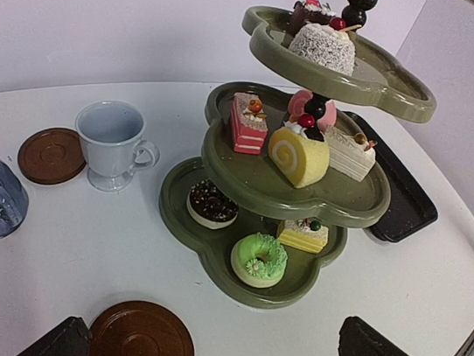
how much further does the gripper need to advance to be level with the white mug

0.30 m

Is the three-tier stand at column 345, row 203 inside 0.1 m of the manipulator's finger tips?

no

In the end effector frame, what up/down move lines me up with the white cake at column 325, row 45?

0.10 m up

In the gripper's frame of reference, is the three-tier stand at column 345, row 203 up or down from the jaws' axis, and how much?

0.05 m down

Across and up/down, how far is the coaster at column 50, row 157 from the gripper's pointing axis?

0.24 m left and 0.04 m down

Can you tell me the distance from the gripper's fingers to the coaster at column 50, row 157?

0.39 m

